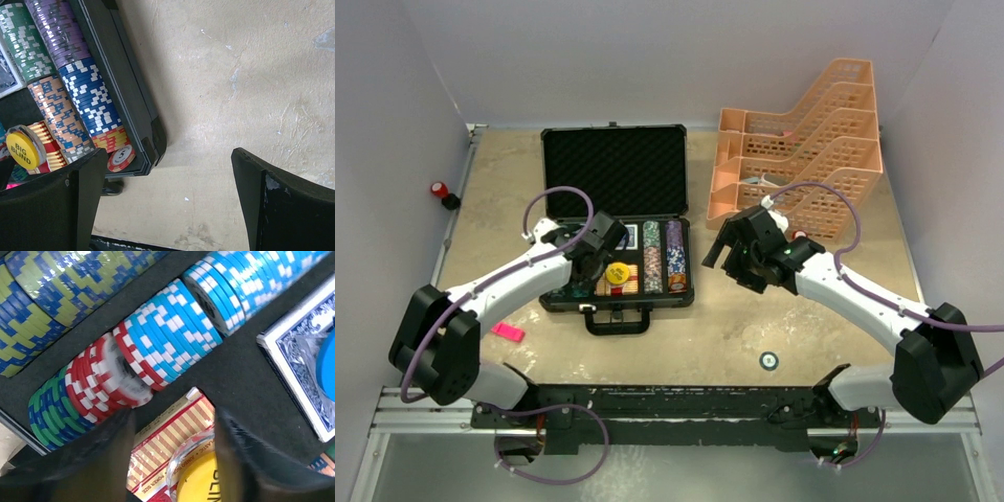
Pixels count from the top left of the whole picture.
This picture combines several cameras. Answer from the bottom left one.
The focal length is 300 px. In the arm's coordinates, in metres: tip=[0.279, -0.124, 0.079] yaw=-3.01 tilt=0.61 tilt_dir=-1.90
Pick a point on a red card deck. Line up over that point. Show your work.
Red card deck: pixel (167, 434)
Where the gripper would land: (166, 402)
Gap right in the picture ≈ -0.001 m
Gap up in the picture ≈ -0.015 m
Picture right, in the arm's axes = (cos(yaw), sin(yaw)) = (cos(-3.01), sin(-3.01)) = (-0.991, -0.131)
Picture up, in the arm's axes = (-sin(yaw), cos(yaw)) = (0.131, -0.991)
Move = gap right × picture right + gap up × picture up = -0.001 × (-0.991, -0.131) + (-0.015) × (0.131, -0.991) = (-0.001, 0.015) m
Goal = tip + move = (0.279, -0.124) + (-0.001, 0.015) = (0.278, -0.109) m
Distance to move = √((-0.001)² + 0.015²) = 0.015 m
Lined up to begin with (within 0.02 m)? 0.015 < 0.02, so yes
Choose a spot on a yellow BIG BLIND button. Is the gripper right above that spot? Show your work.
Yellow BIG BLIND button: pixel (199, 490)
Where the gripper would land: (166, 402)
Gap right in the picture ≈ 0.012 m
Gap up in the picture ≈ -0.042 m
Picture right, in the arm's axes = (cos(yaw), sin(yaw)) = (cos(-3.01), sin(-3.01)) = (-0.991, -0.131)
Picture up, in the arm's axes = (-sin(yaw), cos(yaw)) = (0.131, -0.991)
Move = gap right × picture right + gap up × picture up = 0.012 × (-0.991, -0.131) + (-0.042) × (0.131, -0.991) = (-0.017, 0.040) m
Goal = tip + move = (0.279, -0.124) + (-0.017, 0.040) = (0.262, -0.084) m
Distance to move = √((-0.017)² + 0.040²) = 0.043 m
Lined up (within 0.02 m)? 0.043 ≥ 0.02, so no
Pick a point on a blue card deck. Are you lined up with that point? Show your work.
Blue card deck: pixel (300, 343)
Where the gripper would land: (166, 402)
Gap right in the picture ≈ 0.073 m
Gap up in the picture ≈ 0.031 m
Picture right, in the arm's axes = (cos(yaw), sin(yaw)) = (cos(-3.01), sin(-3.01)) = (-0.991, -0.131)
Picture up, in the arm's axes = (-sin(yaw), cos(yaw)) = (0.131, -0.991)
Move = gap right × picture right + gap up × picture up = 0.073 × (-0.991, -0.131) + 0.031 × (0.131, -0.991) = (-0.068, -0.040) m
Goal = tip + move = (0.279, -0.124) + (-0.068, -0.040) = (0.211, -0.164) m
Distance to move = √((-0.068)² + (-0.040)²) = 0.079 m
Lined up (within 0.02 m)? 0.079 ≥ 0.02, so no
